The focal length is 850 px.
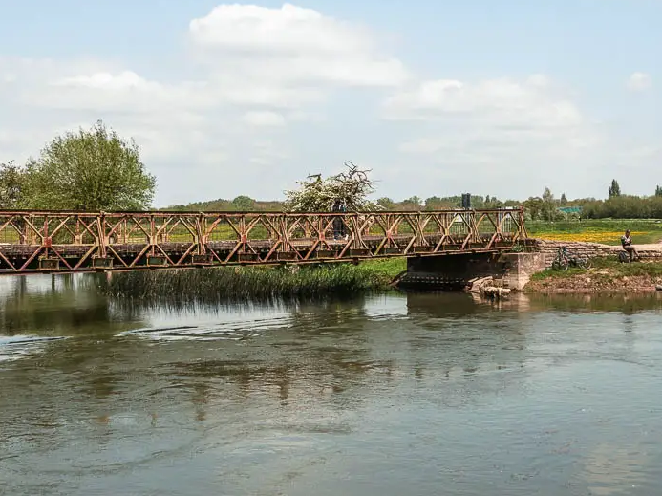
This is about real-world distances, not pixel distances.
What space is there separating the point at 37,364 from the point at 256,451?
1261 centimetres

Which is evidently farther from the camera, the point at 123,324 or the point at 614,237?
the point at 614,237

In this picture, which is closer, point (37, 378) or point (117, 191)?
point (37, 378)

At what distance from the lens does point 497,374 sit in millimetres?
24520

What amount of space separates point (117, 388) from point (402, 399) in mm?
7817

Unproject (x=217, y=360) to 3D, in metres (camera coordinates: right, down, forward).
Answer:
(-3.66, 3.62, 27.54)

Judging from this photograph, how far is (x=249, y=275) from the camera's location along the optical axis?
153 ft

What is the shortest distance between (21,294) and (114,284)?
24.3ft

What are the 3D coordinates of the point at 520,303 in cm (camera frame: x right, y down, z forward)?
(932, 273, 4162)

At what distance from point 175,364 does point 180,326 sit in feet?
32.1

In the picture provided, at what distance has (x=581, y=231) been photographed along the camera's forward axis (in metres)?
79.1

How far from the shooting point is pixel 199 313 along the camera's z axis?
136 ft

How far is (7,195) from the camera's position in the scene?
7098 centimetres

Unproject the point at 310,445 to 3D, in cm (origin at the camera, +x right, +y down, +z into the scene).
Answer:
(-41, 408, 1771)

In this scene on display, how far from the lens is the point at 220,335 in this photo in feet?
109

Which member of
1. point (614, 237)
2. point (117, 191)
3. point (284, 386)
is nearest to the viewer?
point (284, 386)

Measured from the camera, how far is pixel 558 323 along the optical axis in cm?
3416

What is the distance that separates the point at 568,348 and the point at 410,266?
75.9ft

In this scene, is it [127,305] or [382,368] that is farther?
[127,305]

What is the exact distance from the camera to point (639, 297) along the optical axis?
1665 inches

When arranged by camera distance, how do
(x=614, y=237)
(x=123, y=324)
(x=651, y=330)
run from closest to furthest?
(x=651, y=330)
(x=123, y=324)
(x=614, y=237)

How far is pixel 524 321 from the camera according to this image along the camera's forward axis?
34.9 m

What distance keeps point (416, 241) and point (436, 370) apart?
2087 centimetres
